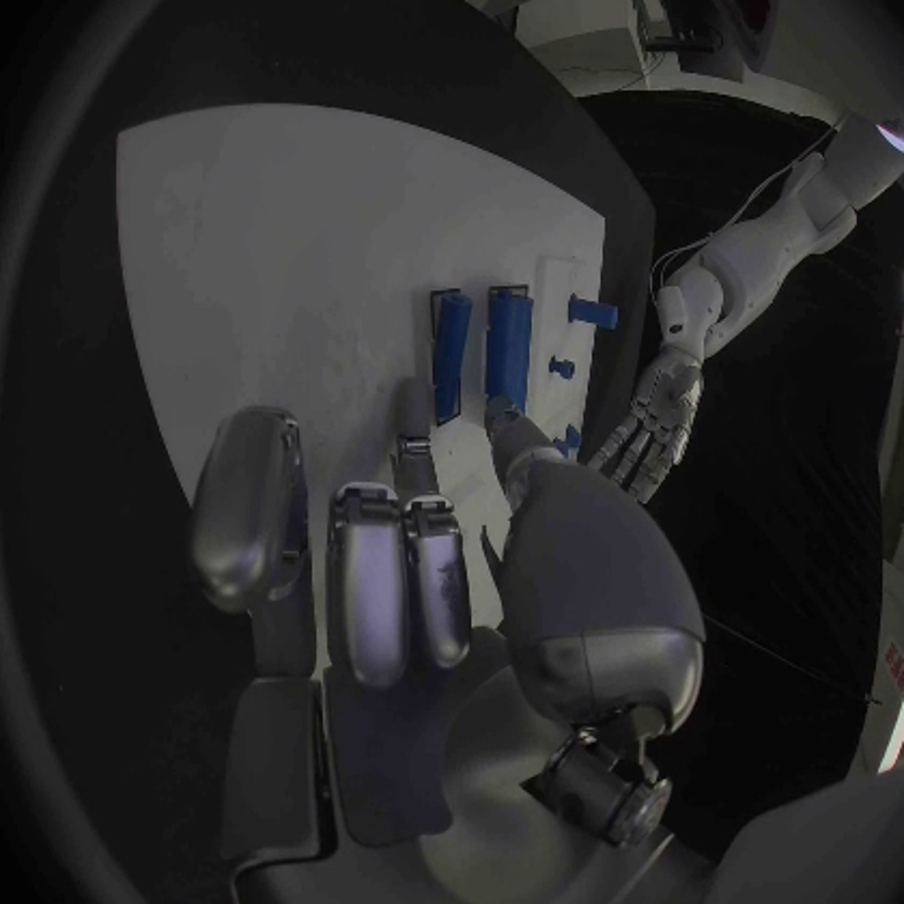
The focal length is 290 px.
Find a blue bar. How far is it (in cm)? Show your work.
Location: (509, 343)
Edge pixels: (486, 347), (527, 350)
Size in pixels = √((527 − 486)² + (350 − 347)²) = 41 px
Physical size ≈ 2.3 cm
Distance from the camera = focal length × physical size ÷ size in pixels = 290 × 2.3 ÷ 41 = 16.3 cm
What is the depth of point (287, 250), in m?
0.082
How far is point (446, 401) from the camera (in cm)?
14.8
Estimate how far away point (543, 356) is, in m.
0.231
